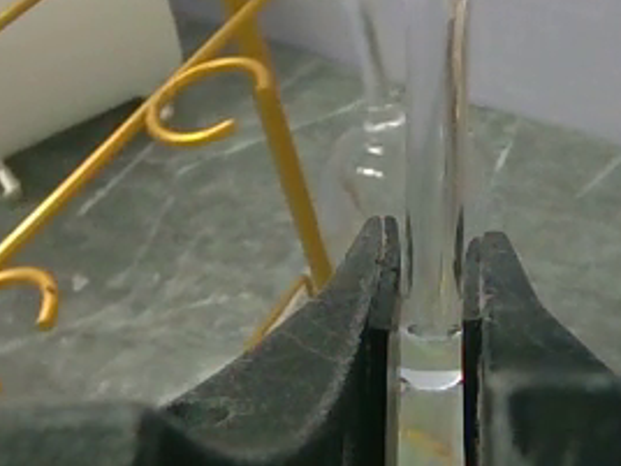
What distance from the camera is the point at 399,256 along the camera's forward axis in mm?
131

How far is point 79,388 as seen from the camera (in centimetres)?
61.4

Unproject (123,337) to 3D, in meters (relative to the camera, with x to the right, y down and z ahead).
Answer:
(-0.117, 0.066, 0.632)

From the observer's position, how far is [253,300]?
2.068 feet

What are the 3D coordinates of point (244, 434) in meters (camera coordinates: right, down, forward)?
(-0.005, 0.015, 0.072)

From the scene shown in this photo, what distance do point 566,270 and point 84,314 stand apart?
12.68 inches

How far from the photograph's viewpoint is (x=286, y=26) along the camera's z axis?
78.5cm

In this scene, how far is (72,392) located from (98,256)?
4.26 inches

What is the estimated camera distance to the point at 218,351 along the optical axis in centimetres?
60.9

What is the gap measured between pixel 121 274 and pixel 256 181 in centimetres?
11.5

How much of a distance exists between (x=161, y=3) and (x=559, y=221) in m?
0.32

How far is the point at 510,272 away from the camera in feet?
0.39

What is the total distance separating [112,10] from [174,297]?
7.77 inches

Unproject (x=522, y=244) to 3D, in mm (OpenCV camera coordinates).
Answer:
(145, 9, 616)

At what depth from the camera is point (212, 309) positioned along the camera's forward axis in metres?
0.63

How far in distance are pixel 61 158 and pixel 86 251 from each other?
10.3cm

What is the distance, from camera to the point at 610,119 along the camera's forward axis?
0.65 meters

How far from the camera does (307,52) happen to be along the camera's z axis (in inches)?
31.18
